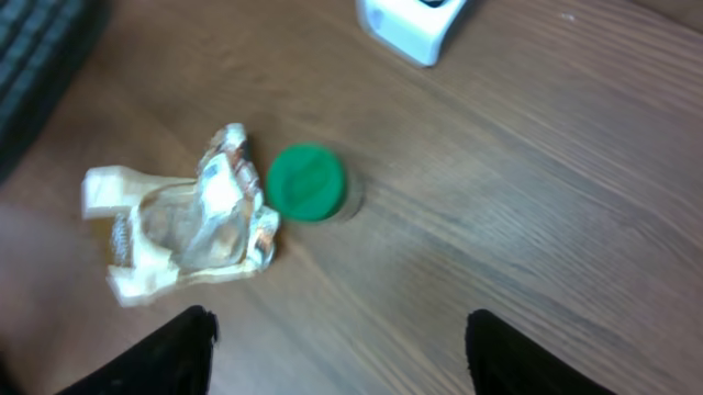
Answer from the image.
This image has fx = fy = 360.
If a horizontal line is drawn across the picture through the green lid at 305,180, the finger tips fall below it.
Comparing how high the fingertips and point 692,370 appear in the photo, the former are higher.
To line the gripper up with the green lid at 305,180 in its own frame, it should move 36 millimeters left and 38 millimeters down.
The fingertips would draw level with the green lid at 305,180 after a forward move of 197 millimeters.
